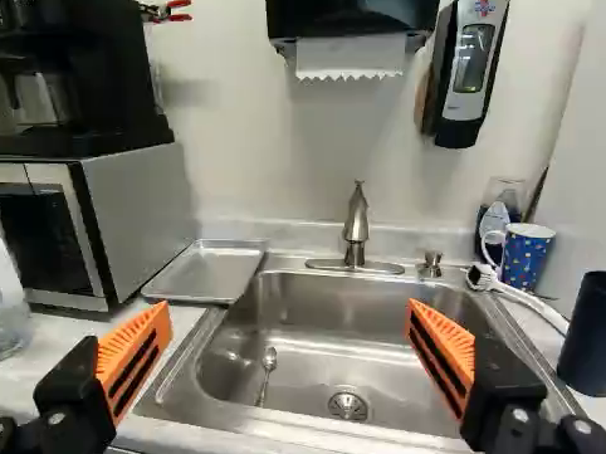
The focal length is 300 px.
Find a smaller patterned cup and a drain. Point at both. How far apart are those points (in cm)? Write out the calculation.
Smaller patterned cup: at (526, 255), depth ≈ 64.1 cm
Drain: at (348, 404), depth ≈ 67.7 cm
Offset in the image plane ≈ 50.4 cm
Depth offset = 67.7 - 64.1 = 3.6 cm
Straight-line distance = √(offset in the image plane² + depth offset²) = √(50.4² + 3.6²) = 50.5 cm
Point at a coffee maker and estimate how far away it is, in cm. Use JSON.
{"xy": [62, 66], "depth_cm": 58.7}
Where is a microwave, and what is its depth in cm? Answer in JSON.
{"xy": [142, 215], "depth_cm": 66.9}
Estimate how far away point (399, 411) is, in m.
0.649
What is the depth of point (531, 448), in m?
0.094
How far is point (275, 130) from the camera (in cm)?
81.0
